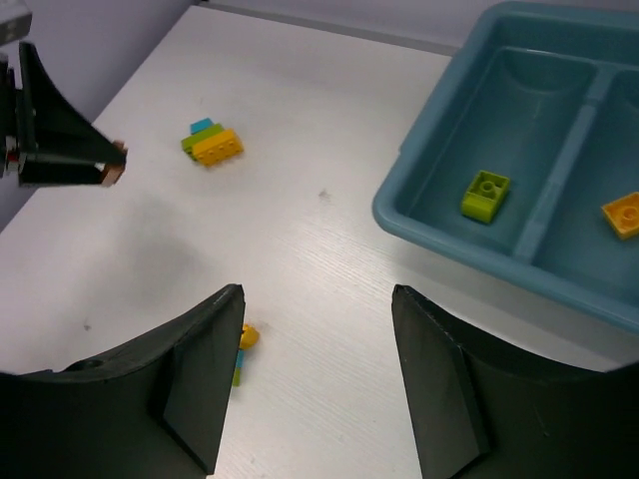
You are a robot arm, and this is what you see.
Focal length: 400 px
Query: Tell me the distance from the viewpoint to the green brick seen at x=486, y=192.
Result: about 408 mm
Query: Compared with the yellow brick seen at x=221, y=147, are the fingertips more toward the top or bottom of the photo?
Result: bottom
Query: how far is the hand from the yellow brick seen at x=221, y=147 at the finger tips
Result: about 442 mm
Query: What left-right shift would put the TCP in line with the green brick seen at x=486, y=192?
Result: right 176 mm
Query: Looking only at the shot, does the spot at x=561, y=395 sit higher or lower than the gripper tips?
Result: lower
